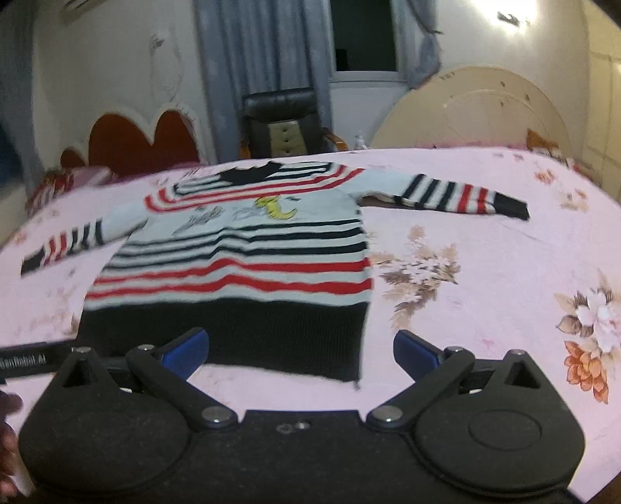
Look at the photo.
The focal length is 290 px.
Which one's further back, the spot at column 332, row 325 or the spot at column 268, row 107? Use a full sentence. Answer: Ranking the spot at column 332, row 325 and the spot at column 268, row 107 by depth, the farther comes out as the spot at column 268, row 107.
Which one's further back, the spot at column 71, row 276 or the spot at column 116, row 94? Use a full sentence. Answer: Ranking the spot at column 71, row 276 and the spot at column 116, row 94 by depth, the farther comes out as the spot at column 116, row 94.
Which one's further back, the spot at column 507, row 186 or the spot at column 472, row 113? Use a full sentence. Answer: Ranking the spot at column 507, row 186 and the spot at column 472, row 113 by depth, the farther comes out as the spot at column 472, row 113.
